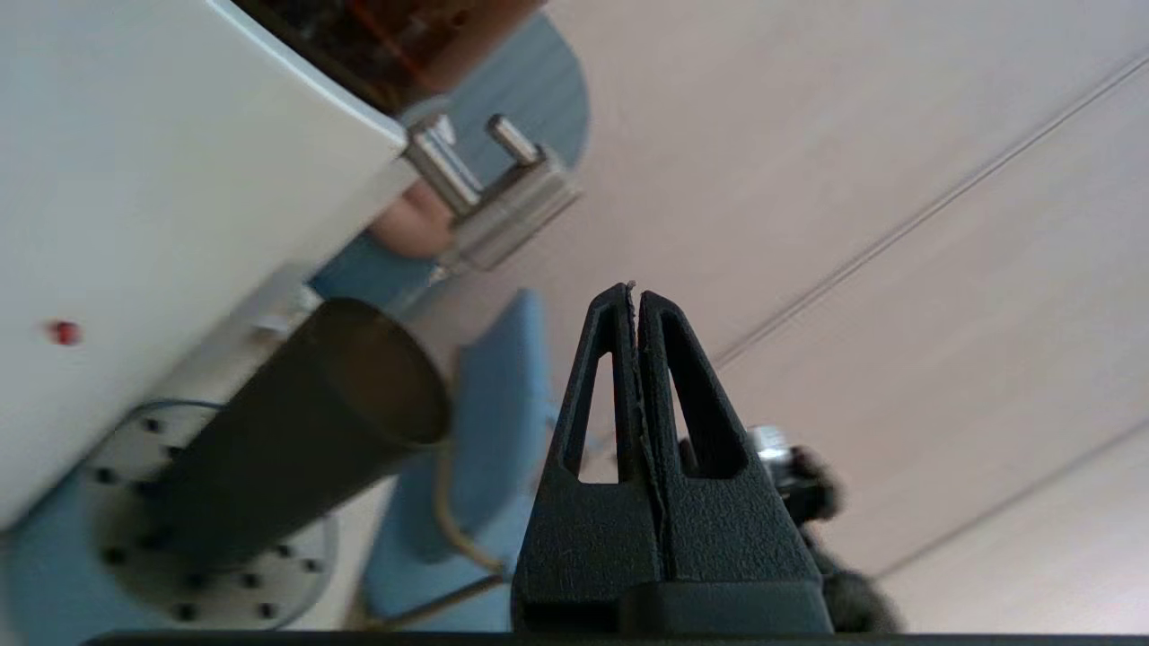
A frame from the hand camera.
How far does the tap sit from the cup?
4.8in.

Planning a pinch grasp: is the cup narrower than the 1.3in finger gap?
No.

I'd like the real length of the cup, please.
5.5in.

